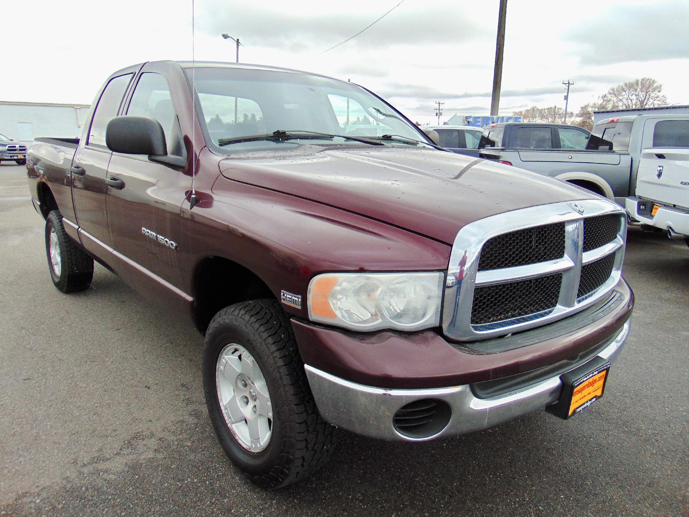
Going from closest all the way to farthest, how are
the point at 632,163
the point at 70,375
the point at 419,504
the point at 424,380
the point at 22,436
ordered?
the point at 424,380
the point at 419,504
the point at 22,436
the point at 70,375
the point at 632,163

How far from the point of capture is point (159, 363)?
3.09 metres

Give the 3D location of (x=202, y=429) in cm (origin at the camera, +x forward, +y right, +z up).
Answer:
(241, -71, -85)

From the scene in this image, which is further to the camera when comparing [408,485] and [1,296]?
[1,296]

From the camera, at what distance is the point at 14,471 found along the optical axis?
2.07 m

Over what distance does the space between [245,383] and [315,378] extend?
0.53 m

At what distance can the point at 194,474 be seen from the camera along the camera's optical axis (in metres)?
2.07

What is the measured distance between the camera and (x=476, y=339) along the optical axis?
5.27 feet

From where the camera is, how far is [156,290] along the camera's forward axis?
2607 millimetres

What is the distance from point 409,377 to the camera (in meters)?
1.47

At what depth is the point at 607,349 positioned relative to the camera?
201 cm

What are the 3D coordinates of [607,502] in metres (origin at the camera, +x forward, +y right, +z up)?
(1.97, 1.07, -0.99)

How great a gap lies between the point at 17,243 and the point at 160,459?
5547 millimetres

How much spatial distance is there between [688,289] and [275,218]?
477 centimetres

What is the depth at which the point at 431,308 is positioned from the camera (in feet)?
5.06

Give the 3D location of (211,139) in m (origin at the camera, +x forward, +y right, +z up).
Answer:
(2.33, -0.64, 0.57)

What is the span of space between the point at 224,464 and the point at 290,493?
1.18 feet

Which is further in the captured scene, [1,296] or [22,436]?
[1,296]

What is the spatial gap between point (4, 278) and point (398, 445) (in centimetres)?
443

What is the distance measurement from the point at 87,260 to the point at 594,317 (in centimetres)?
388

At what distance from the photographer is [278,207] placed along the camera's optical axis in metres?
1.84

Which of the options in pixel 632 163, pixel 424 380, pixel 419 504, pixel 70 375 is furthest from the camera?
pixel 632 163

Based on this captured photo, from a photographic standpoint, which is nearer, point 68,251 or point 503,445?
point 503,445
